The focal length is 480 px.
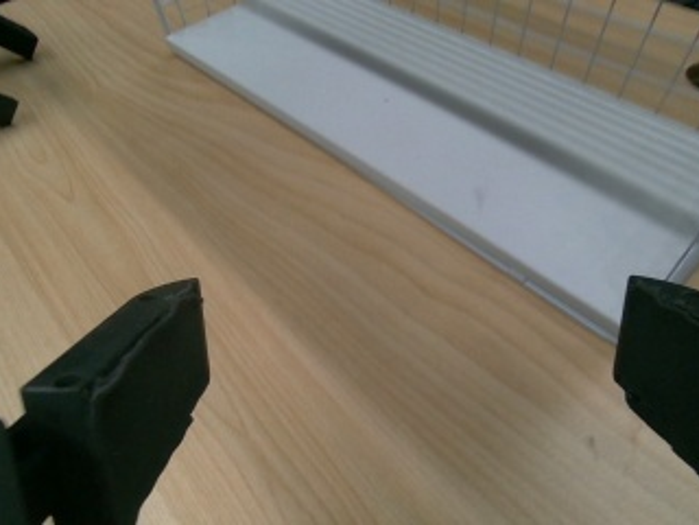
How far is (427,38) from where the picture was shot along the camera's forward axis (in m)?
0.36

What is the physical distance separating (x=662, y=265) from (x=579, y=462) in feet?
0.35

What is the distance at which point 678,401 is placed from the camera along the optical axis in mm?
75

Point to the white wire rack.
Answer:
(516, 187)

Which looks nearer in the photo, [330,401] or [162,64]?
[330,401]

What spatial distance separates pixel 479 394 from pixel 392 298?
63 mm

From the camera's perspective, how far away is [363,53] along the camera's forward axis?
35.2 cm

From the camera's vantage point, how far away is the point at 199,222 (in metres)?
0.28

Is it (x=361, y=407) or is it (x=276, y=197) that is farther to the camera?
(x=276, y=197)

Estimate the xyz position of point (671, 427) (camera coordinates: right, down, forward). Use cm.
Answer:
(5.4, 2.8, 7.7)

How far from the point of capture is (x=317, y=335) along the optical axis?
22.9 centimetres

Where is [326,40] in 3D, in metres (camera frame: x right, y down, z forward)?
(-0.017, -0.171, 0.366)

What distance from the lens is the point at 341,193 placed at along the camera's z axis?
0.28 m

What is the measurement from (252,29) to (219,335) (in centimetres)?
26.9

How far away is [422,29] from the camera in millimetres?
366

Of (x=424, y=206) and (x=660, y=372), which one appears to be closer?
(x=660, y=372)

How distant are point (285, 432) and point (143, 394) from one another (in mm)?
144

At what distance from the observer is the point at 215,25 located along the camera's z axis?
39.2 centimetres
